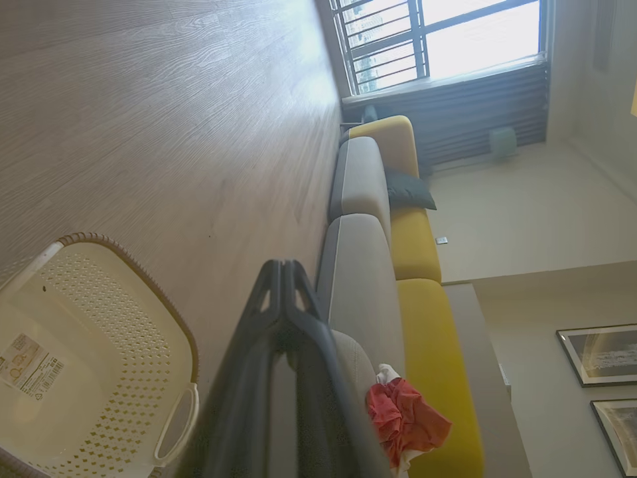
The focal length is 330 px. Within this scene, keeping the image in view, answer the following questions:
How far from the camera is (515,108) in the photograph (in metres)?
3.502

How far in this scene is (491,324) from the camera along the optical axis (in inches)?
97.58

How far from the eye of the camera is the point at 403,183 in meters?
2.879

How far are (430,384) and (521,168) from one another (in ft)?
8.975

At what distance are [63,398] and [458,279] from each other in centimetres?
252.7

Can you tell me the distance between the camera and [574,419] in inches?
74.60

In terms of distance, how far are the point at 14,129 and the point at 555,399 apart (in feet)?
8.724

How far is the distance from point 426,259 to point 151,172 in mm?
1976

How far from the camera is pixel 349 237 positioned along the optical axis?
1796mm

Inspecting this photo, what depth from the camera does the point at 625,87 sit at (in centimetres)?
279.3

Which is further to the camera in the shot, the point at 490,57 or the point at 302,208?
the point at 490,57

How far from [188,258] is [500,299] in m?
2.524

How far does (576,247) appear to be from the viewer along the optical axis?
8.215 ft

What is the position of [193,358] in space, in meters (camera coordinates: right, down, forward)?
(-0.197, 0.187, 0.496)

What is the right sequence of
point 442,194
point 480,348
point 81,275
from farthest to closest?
point 442,194
point 480,348
point 81,275

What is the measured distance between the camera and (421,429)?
67.0 centimetres

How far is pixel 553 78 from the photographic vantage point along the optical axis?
130.19 inches

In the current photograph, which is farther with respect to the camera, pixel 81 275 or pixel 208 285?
pixel 208 285

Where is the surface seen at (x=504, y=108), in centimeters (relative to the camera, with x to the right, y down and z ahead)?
(196.2, -138.6, 351.6)

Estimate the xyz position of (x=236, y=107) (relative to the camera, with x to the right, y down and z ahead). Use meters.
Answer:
(-0.292, -0.464, 1.109)

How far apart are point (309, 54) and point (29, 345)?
255.1 centimetres

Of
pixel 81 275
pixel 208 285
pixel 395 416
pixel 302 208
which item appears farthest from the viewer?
pixel 302 208

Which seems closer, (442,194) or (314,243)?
(314,243)
